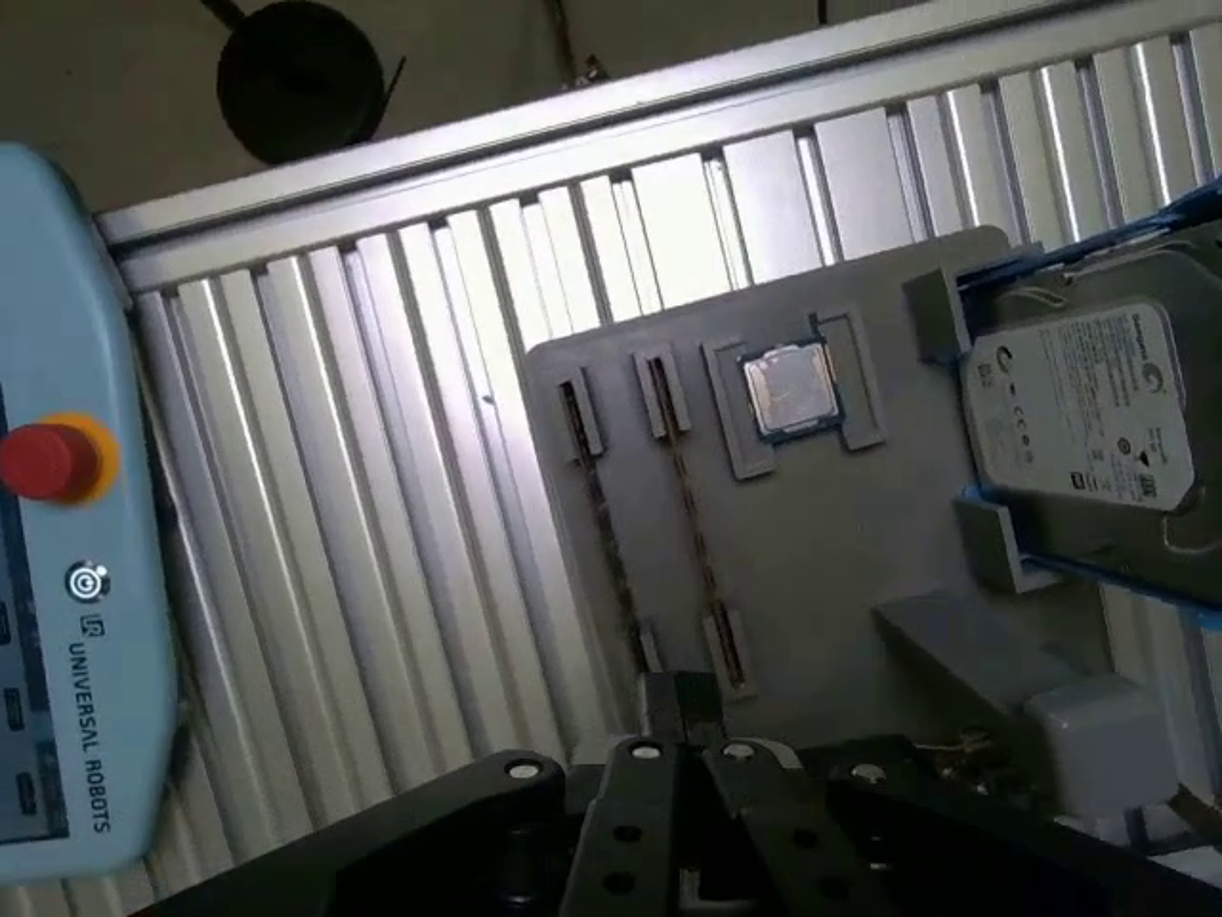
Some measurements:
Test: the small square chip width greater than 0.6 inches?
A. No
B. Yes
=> B.
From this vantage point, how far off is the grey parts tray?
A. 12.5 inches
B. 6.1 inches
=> A.
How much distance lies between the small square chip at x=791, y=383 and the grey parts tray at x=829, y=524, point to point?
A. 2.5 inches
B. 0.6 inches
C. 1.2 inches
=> A.
